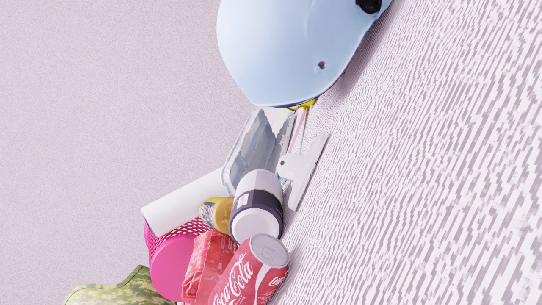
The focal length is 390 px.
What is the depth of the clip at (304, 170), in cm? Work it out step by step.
Endpoints: (322, 132), (289, 209)
Real size ≈ 10.2 cm
Size in the image = √((322 − 289)² + (209 − 132)²) = 84 px
Depth = focal length × real size / size in the image = 390 × 10.2 / 84 = 47.4 cm
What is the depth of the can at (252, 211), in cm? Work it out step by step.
Endpoints: (254, 169), (254, 235)
Real size ≈ 8.5 cm
Size in the image = 235 − 169 = 66 px
Depth = focal length × real size / size in the image = 390 × 8.5 / 66 = 50.2 cm
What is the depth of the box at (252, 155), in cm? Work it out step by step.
Endpoints: (278, 108), (233, 196)
Real size ≈ 18.0 cm
Size in the image = √((278 − 233)² + (196 − 108)²) = 99 px
Depth = focal length × real size / size in the image = 390 × 18.0 / 99 = 70.9 cm
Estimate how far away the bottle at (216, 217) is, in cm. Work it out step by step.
Endpoints: (225, 197), (225, 234)
Real size ≈ 6.0 cm
Size in the image = 234 − 197 = 37 px
Depth = focal length × real size / size in the image = 390 × 6.0 / 37 = 63.2 cm
